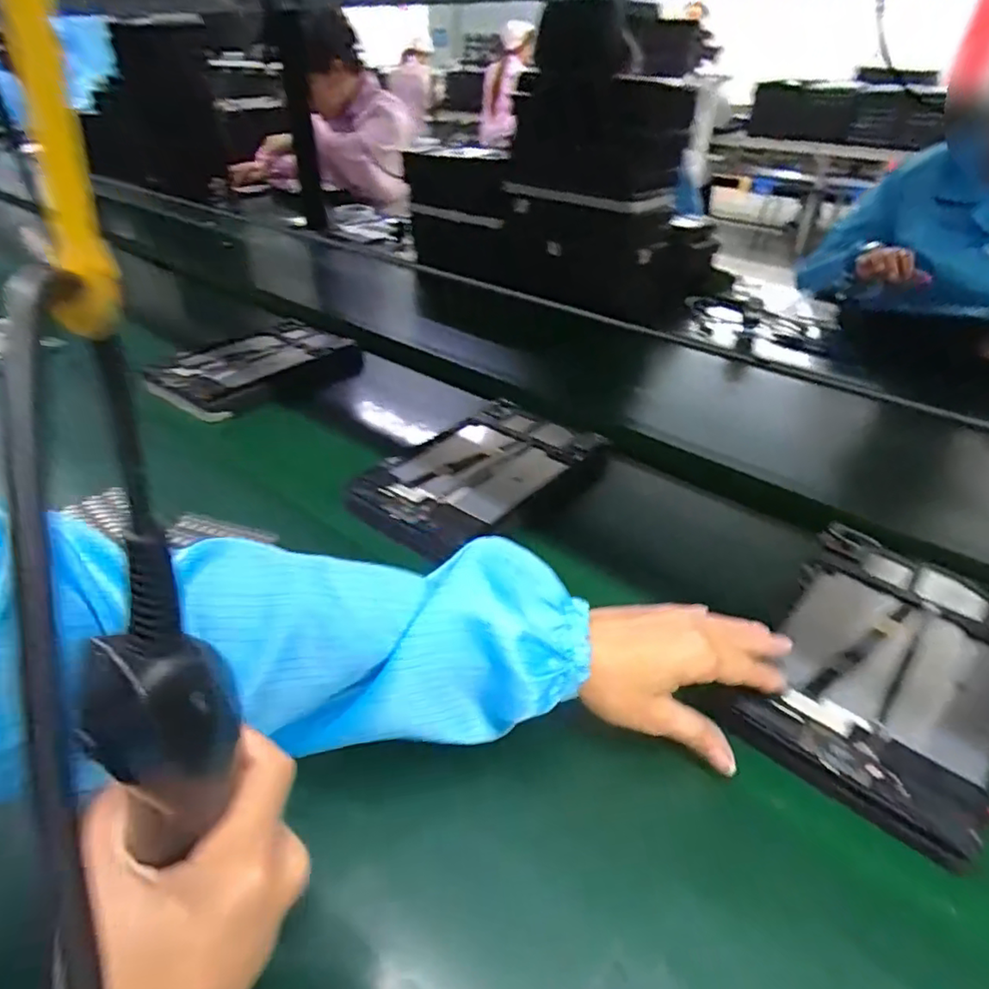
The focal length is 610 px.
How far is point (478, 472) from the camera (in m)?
0.602
